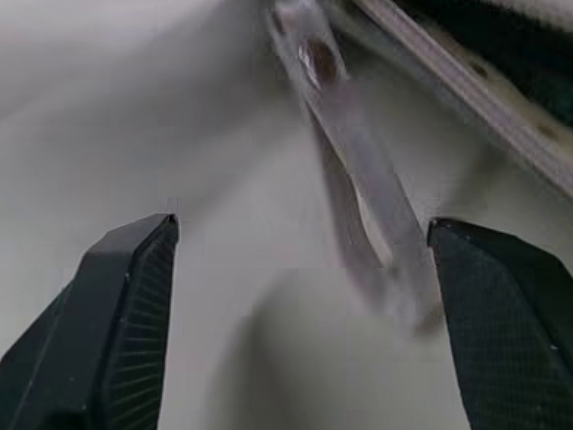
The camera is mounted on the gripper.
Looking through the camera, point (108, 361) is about 2.5 inches away.
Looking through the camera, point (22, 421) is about 2.3 inches away.
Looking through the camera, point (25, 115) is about 6.4 inches away.
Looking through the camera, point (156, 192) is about 5.6 inches away.
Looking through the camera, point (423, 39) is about 3.5 inches away.
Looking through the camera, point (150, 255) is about 3.1 inches away.
